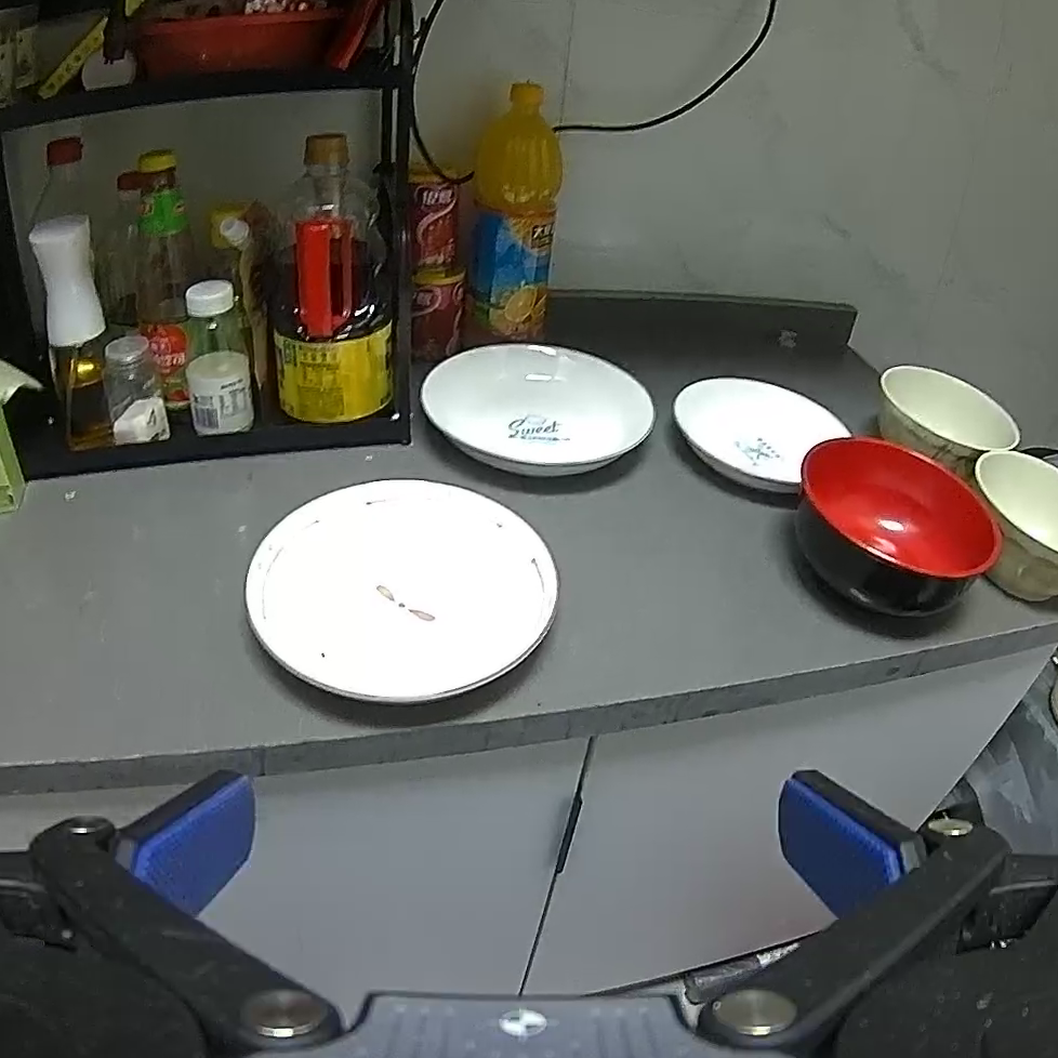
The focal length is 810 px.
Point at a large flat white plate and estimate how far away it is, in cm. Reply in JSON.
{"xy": [401, 589], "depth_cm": 53.4}
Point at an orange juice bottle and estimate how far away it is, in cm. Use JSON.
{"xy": [513, 216], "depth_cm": 67.2}
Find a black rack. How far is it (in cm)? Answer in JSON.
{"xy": [149, 134], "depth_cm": 59.7}
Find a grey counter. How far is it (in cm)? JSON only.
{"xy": [117, 621], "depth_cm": 49.5}
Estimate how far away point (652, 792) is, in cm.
59.1
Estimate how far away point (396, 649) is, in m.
0.494
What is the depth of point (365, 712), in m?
0.465
